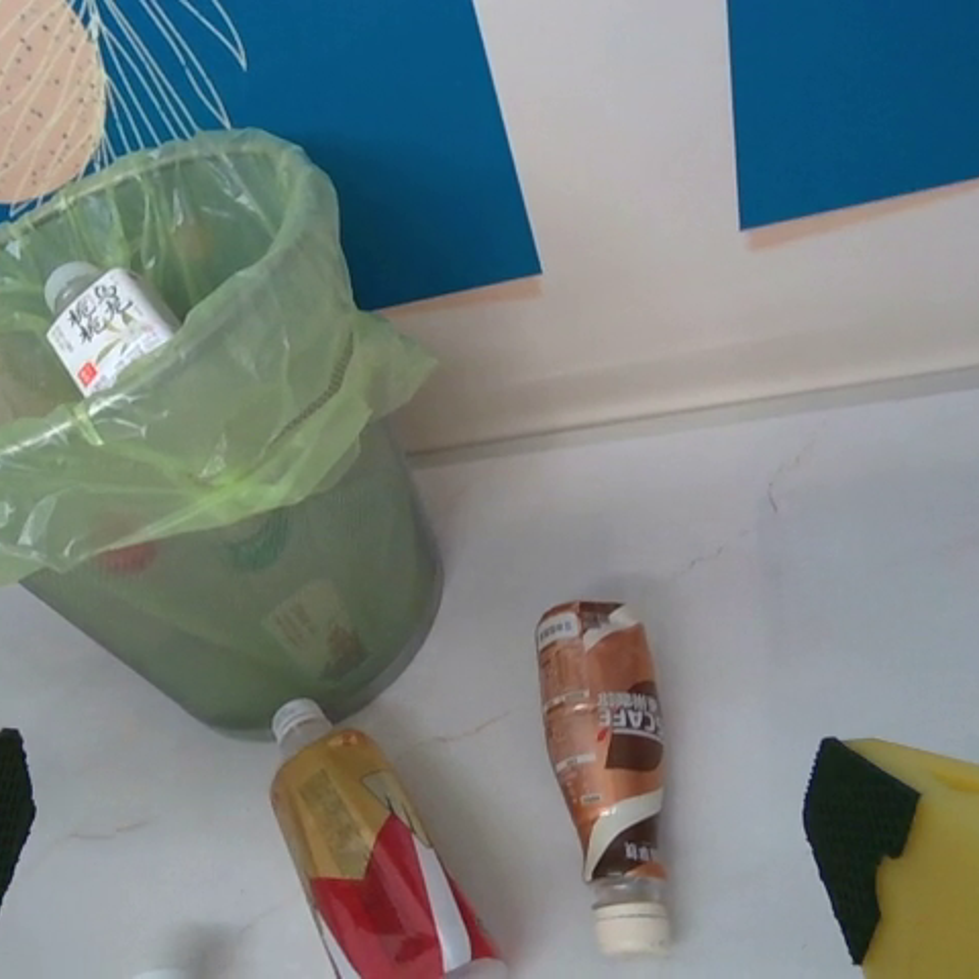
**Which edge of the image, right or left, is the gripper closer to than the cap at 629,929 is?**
left

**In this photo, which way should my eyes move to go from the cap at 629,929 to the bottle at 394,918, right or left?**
left

